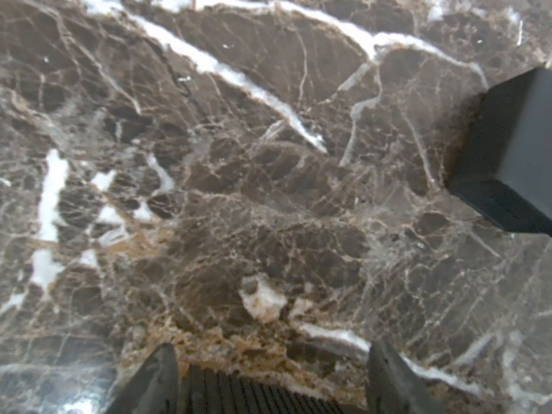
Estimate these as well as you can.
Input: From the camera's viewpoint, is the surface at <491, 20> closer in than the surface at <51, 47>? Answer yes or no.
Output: no
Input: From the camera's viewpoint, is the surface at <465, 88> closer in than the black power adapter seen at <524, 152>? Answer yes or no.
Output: no
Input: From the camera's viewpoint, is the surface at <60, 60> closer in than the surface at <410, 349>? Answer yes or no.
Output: yes
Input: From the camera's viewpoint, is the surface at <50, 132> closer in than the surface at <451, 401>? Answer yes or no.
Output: yes
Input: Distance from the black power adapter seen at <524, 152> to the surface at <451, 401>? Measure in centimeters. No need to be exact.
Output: 9 cm
